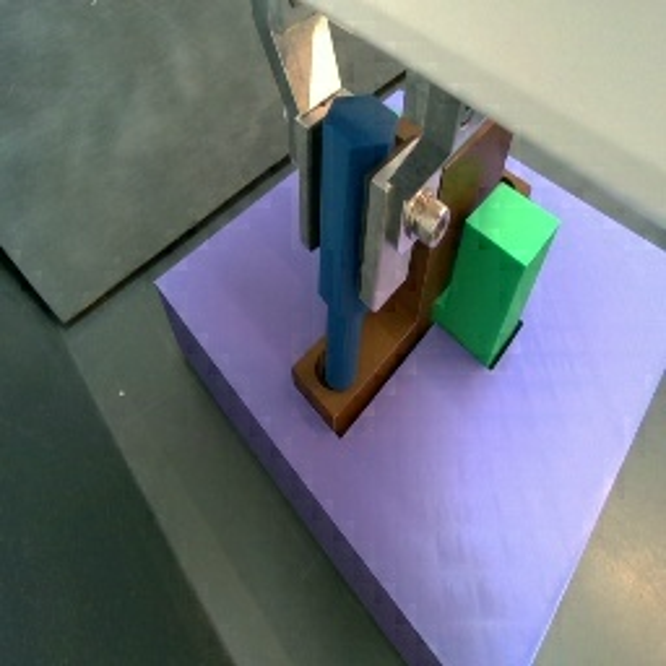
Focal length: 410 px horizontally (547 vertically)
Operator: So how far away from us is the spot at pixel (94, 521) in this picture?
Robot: approx. 17.9cm
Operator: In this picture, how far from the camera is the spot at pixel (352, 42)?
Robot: approx. 40.9cm
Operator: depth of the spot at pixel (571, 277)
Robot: approx. 23.6cm
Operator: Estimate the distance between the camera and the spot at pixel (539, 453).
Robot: approx. 18.6cm
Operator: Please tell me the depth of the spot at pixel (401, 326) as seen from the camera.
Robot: approx. 20.9cm
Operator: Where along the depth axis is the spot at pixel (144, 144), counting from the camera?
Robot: approx. 31.4cm
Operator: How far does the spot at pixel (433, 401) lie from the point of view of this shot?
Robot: approx. 20.0cm
